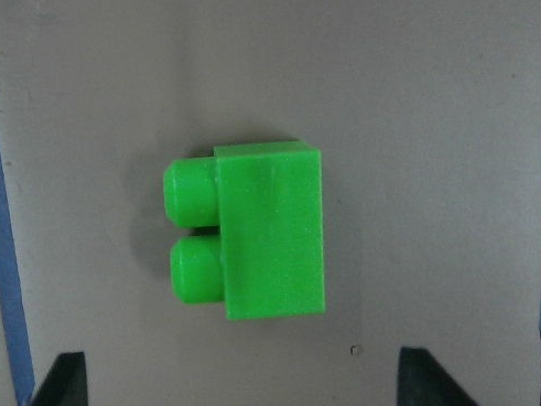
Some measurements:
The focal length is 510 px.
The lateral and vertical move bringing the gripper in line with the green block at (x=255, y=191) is 0.3 inches to the right and 2.0 inches up.
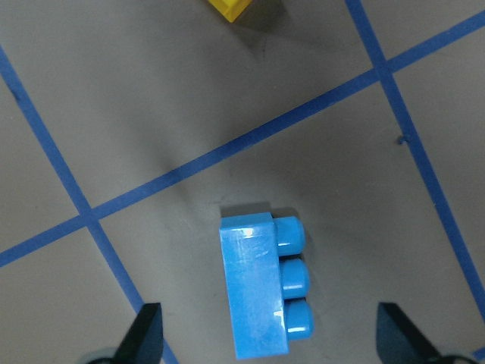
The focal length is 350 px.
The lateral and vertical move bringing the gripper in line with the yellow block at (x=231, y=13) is 0.8 inches to the left and 6.2 inches up.
